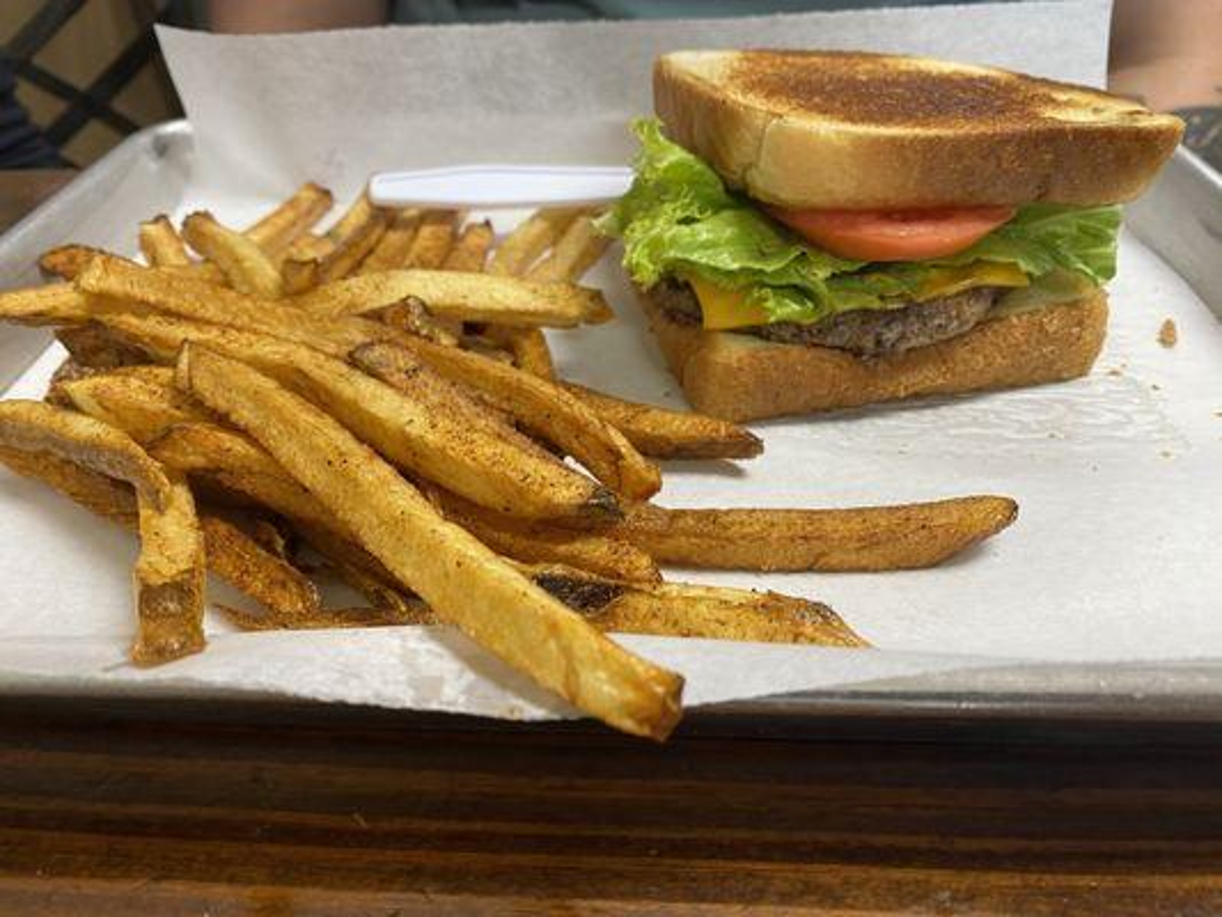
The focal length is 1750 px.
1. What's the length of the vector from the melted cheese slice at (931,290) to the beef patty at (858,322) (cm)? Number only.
2
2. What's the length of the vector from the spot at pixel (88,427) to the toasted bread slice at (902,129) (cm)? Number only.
20
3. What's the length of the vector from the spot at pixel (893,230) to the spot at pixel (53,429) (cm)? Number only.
20
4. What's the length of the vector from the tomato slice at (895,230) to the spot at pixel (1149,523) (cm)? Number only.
9
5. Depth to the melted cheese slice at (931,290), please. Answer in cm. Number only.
43
